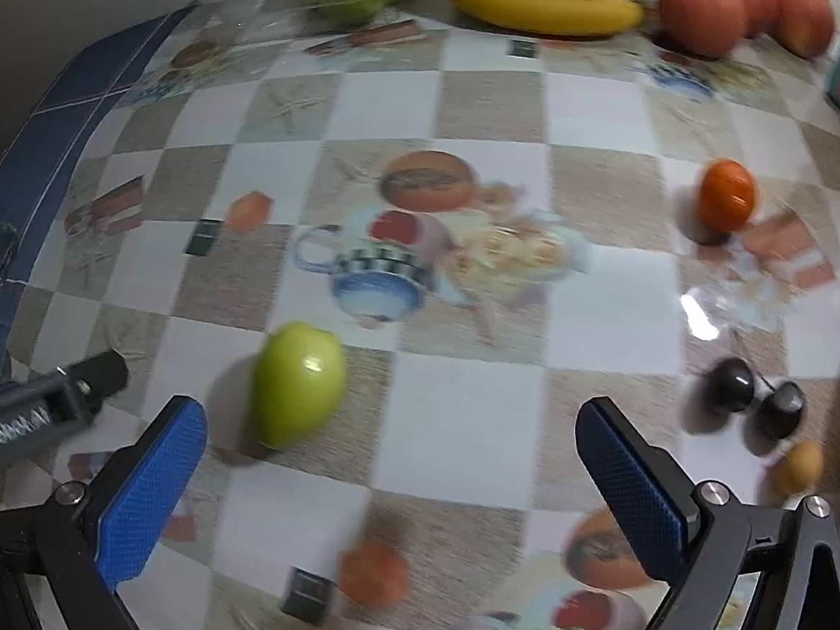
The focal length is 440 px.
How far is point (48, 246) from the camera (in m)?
0.288
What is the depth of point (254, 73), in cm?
31.0
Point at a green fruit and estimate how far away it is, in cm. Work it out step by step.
Location: (301, 365)
Edges: (254, 373), (337, 401)
Size in pixels = √((337 - 254)² + (401 - 373)²) = 88 px
Physical size ≈ 3.5 cm
Depth = focal length × physical size / size in pixels = 440 × 3.5 / 88 = 17.5 cm
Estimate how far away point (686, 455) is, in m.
0.145
